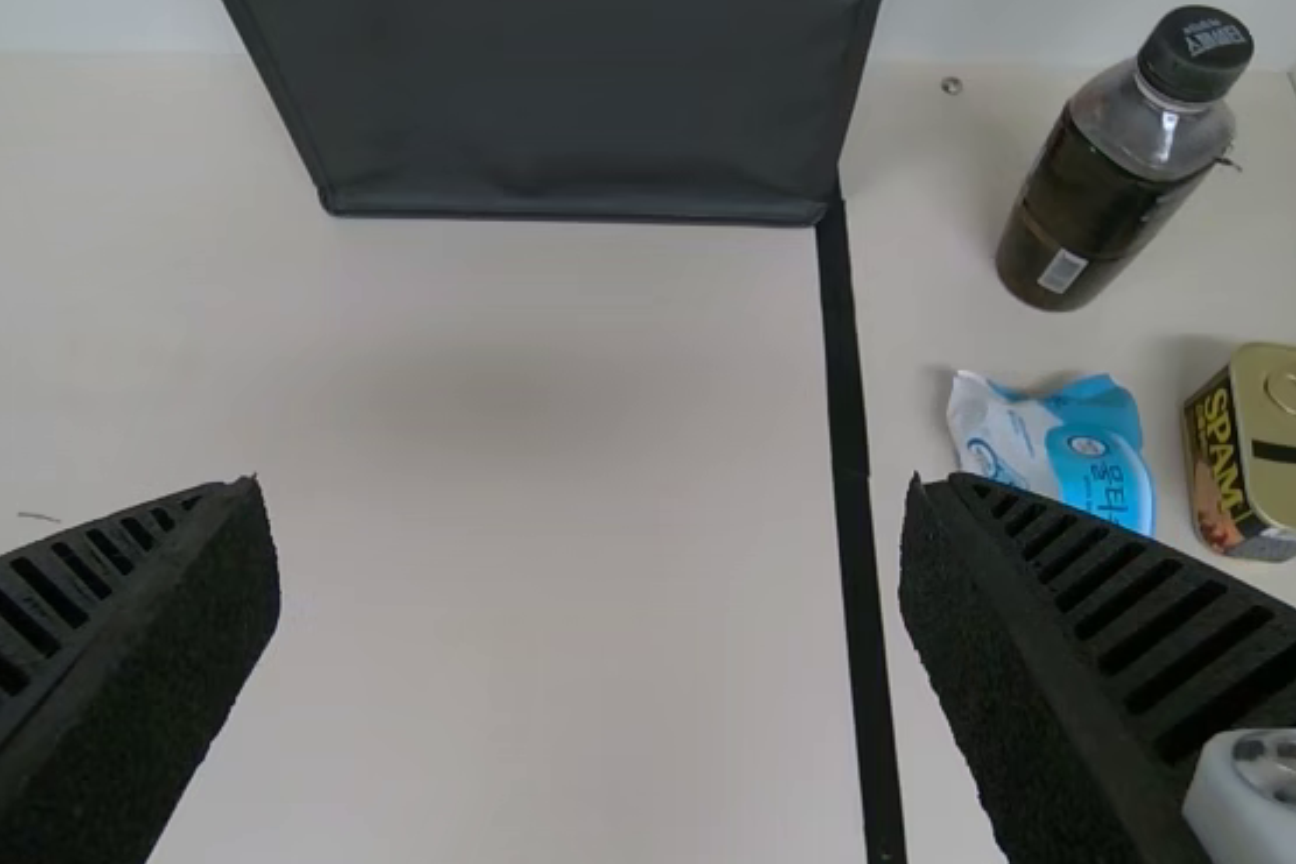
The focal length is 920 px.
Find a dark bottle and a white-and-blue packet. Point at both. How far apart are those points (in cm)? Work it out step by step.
Dark bottle: at (1106, 180), depth ≈ 41.9 cm
White-and-blue packet: at (1057, 448), depth ≈ 41.1 cm
Offset across the image ≈ 12.6 cm
Depth offset = 41.9 − 41.1 = 0.8 cm
Distance = √(offset across the image² + depth offset²) = √(12.6² + 0.8²) = 12.6 cm
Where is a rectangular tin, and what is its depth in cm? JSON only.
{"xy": [1278, 452], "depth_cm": 42.8}
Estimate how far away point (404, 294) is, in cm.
51.2
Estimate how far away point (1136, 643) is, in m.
0.080
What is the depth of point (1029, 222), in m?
0.475
